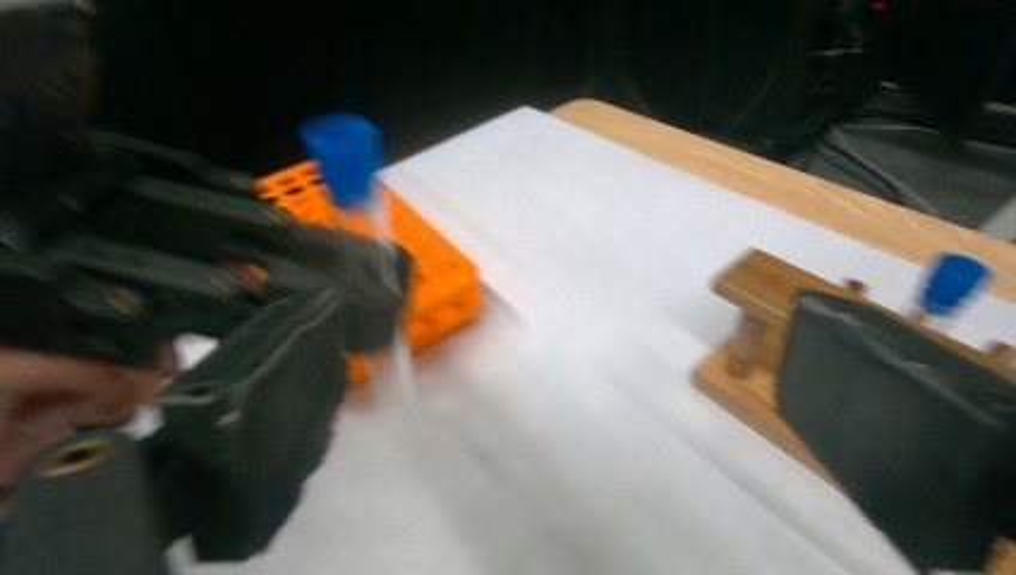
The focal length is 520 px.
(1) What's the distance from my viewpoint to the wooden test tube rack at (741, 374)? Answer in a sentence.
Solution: The camera is 287 mm from the wooden test tube rack at (741, 374).
